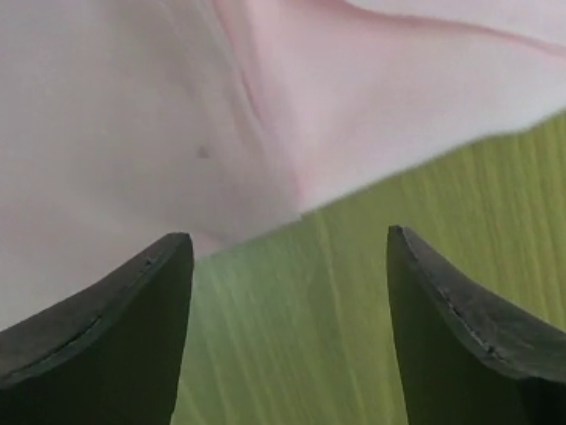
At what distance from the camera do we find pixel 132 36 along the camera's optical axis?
0.589 feet

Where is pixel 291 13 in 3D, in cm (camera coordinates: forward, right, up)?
(19.1, 0.3, 6.3)

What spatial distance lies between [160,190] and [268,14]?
0.065 m

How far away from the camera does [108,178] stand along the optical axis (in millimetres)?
189

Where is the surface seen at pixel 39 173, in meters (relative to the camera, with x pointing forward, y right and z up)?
(0.183, -0.072, 0.012)

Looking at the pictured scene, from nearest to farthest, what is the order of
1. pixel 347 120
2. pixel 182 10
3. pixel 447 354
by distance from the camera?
pixel 447 354 → pixel 182 10 → pixel 347 120

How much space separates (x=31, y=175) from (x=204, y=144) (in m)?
0.052

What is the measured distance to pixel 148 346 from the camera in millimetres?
113

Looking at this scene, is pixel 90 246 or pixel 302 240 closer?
pixel 90 246

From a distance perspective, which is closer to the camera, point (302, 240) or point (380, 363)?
point (302, 240)

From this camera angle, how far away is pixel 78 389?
8.2 cm

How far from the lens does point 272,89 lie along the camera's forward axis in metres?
0.196

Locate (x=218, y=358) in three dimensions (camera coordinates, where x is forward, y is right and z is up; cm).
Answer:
(21.8, -2.2, -5.0)

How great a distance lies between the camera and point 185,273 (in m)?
0.144

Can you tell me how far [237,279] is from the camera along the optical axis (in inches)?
8.35

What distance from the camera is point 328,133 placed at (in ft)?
0.676

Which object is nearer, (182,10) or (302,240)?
(182,10)

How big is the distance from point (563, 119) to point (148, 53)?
0.521 ft

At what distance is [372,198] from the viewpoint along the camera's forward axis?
0.218 meters

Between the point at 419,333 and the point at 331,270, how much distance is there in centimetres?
10.9

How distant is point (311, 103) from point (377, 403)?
12.2 centimetres

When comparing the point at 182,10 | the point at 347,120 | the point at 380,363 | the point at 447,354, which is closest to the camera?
the point at 447,354
